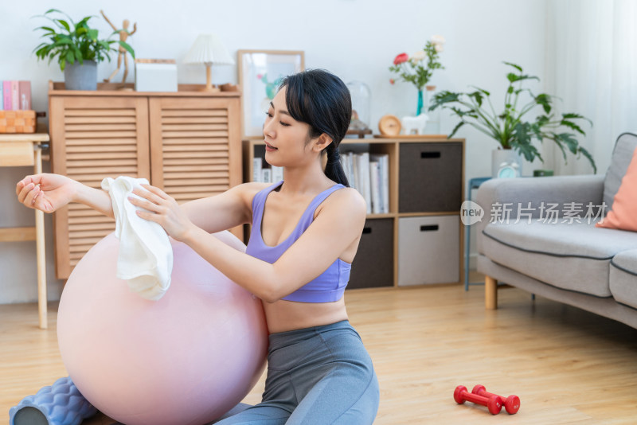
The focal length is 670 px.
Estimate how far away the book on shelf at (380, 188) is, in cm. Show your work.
Edges: (378, 154), (378, 213)
Actual size ≈ 32.5 cm
Size in pixels = 213 − 154 = 59 px
Distance from the camera = focal length × actual size ÷ size in pixels = 670 × 32.5 ÷ 59 = 369.1 cm
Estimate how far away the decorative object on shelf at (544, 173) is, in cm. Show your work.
Edges: (533, 173), (553, 173)
Actual size ≈ 11.4 cm
Size in pixels = 553 − 533 = 20 px
Distance from the camera = focal length × actual size ÷ size in pixels = 670 × 11.4 ÷ 20 = 381.9 cm
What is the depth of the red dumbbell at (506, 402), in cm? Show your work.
Edges: (475, 385), (518, 409)
Actual size ≈ 14.4 cm
Size in pixels = √((518 − 475)² + (409 − 385)²) = 49 px
Distance from the camera = focal length × actual size ÷ size in pixels = 670 × 14.4 ÷ 49 = 196.9 cm
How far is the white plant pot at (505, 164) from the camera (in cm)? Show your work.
Edges: (491, 163), (522, 163)
Actual size ≈ 16.1 cm
Size in pixels = 522 − 491 = 31 px
Distance from the camera = focal length × actual size ÷ size in pixels = 670 × 16.1 ÷ 31 = 348.0 cm
